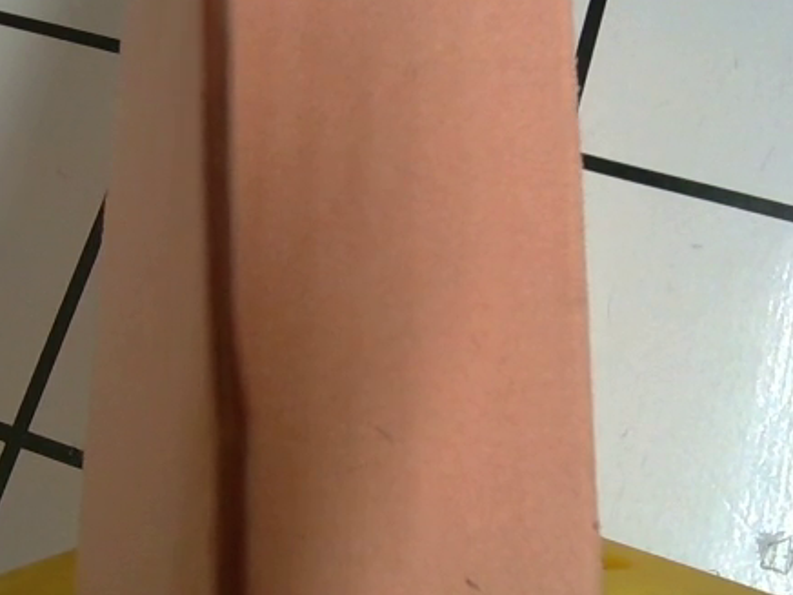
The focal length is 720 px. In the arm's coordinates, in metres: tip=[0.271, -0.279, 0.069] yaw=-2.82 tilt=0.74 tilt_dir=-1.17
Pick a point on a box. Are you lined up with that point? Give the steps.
Box: pixel (382, 313)
Going straight down, the gripper lands at: (352, 559)
Gap right in the picture: about 0.005 m
Gap up in the picture: about 0.022 m
Picture right, in the arm's axes = (cos(yaw), sin(yaw)) = (cos(-2.82), sin(-2.82)) = (-0.949, -0.316)
Picture up, in the arm's axes = (-sin(yaw), cos(yaw)) = (0.316, -0.949)
Move = gap right * picture right + gap up * picture up = 0.005 * (-0.949, -0.316) + 0.022 * (0.316, -0.949) = (0.002, -0.022) m
Target = tip + move = (0.271, -0.279) + (0.002, -0.022) = (0.273, -0.301) m
Distance to move = sqrt(0.002^2 + (-0.022)^2) = 0.022 m
Lined up (within 0.02 m)? 0.022 >= 0.02, so no
